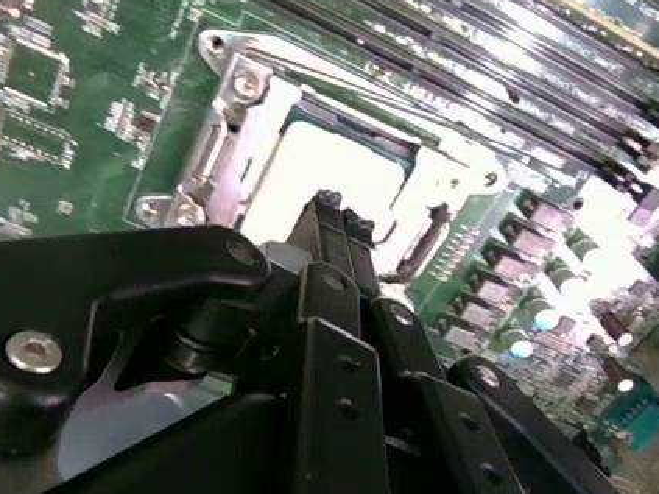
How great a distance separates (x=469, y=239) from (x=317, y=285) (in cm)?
11.1

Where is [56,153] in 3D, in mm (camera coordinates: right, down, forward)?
(-84, -29, 187)

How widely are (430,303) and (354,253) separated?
0.087 meters

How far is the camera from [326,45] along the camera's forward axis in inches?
6.98

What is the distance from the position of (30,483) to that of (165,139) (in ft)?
0.451

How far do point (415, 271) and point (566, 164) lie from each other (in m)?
0.058

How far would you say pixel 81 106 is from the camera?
18.1 centimetres

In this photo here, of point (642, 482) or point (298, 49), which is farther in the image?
point (642, 482)

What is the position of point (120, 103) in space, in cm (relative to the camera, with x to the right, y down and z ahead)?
(-6.2, -4.3, 18.2)

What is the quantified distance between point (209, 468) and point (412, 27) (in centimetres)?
14.2

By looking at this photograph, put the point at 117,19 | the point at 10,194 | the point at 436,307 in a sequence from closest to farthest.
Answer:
the point at 117,19 < the point at 10,194 < the point at 436,307

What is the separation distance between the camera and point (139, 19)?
6.76 inches

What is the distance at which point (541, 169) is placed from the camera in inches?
7.95

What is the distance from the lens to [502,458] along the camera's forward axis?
0.288 ft

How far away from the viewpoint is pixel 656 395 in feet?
0.795

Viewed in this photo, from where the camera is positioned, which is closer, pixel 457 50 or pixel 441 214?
pixel 457 50

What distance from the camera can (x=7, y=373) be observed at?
0.209 feet

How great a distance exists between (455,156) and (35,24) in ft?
0.421

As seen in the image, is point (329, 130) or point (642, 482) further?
point (642, 482)

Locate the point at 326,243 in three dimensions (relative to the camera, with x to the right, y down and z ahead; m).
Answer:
(-0.001, -0.001, 0.140)

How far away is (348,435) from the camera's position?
0.076 m

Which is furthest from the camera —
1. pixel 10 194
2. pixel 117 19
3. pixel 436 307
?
pixel 436 307

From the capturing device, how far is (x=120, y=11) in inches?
6.70
